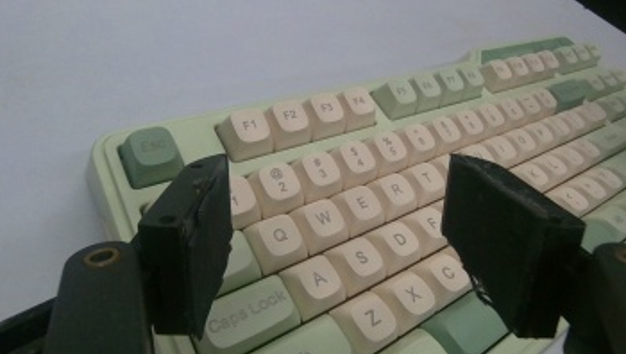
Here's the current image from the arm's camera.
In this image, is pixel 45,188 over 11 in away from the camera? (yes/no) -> No
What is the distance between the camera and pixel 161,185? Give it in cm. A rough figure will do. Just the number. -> 13
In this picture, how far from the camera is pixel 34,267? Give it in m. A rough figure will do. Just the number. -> 0.13
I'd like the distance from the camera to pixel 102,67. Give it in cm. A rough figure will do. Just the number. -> 20
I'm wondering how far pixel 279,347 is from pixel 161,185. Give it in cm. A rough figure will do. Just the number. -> 7
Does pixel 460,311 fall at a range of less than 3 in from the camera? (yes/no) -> No
